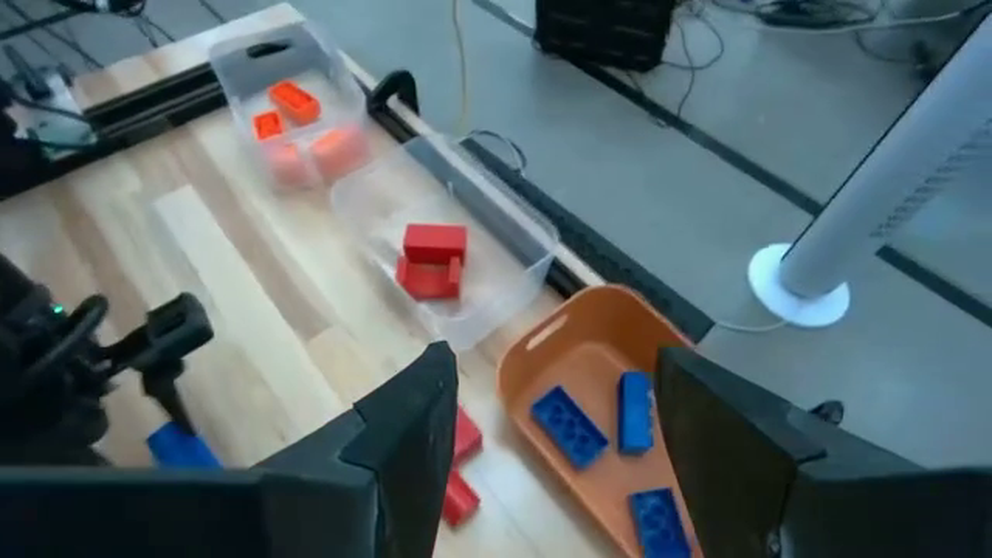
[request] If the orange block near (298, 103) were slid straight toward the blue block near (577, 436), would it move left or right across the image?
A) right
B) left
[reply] A
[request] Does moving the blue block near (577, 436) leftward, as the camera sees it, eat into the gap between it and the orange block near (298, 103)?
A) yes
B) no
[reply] A
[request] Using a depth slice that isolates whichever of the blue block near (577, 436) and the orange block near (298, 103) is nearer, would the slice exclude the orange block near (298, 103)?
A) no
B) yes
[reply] B
